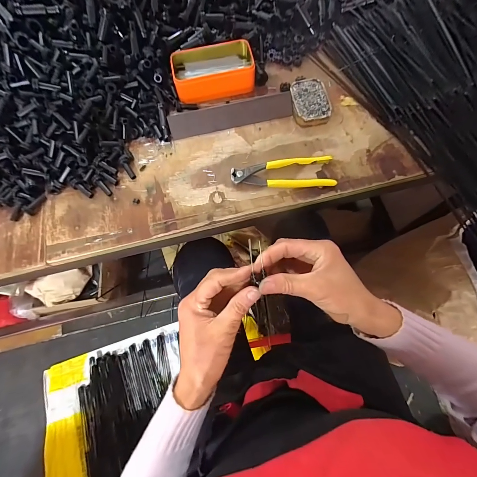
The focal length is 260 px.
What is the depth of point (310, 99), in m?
0.449
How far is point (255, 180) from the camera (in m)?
0.419
